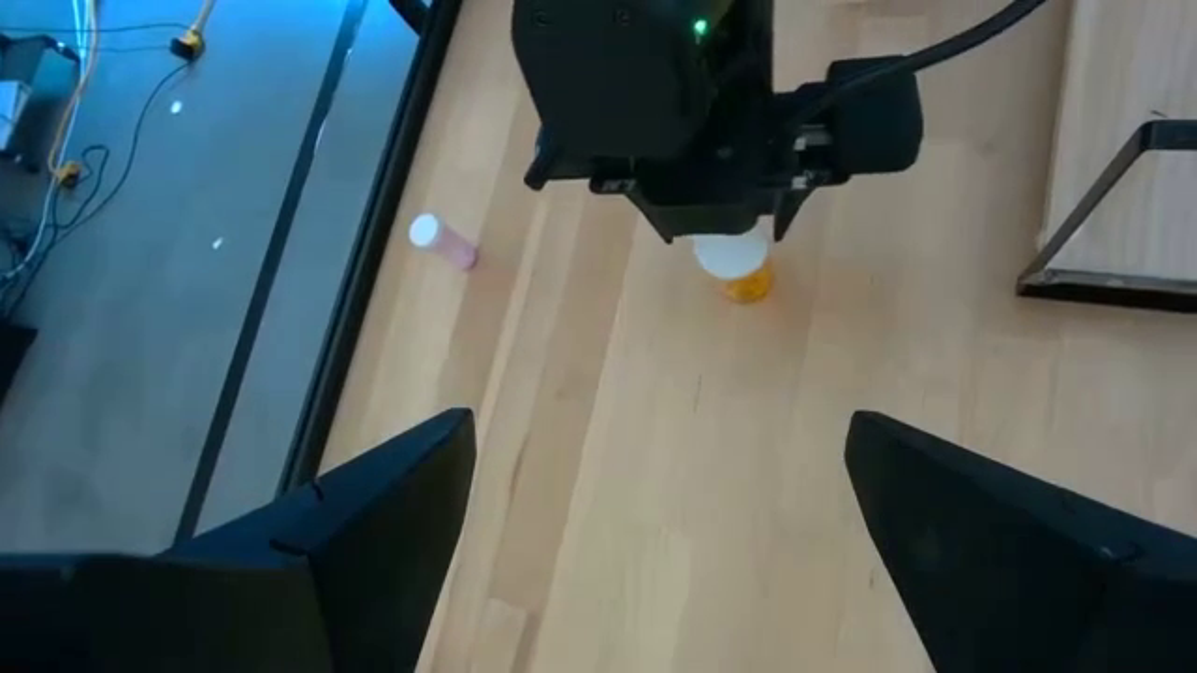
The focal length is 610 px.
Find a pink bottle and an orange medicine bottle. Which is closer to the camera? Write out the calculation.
Pink bottle: at (446, 243), depth ~ 48.3 cm
Orange medicine bottle: at (743, 275), depth ~ 37.6 cm
Compare the depths: 37.6 < 48.3
Closer: orange medicine bottle
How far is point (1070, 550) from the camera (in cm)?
6.2
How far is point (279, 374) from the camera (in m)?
1.705
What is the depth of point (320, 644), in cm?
6.5
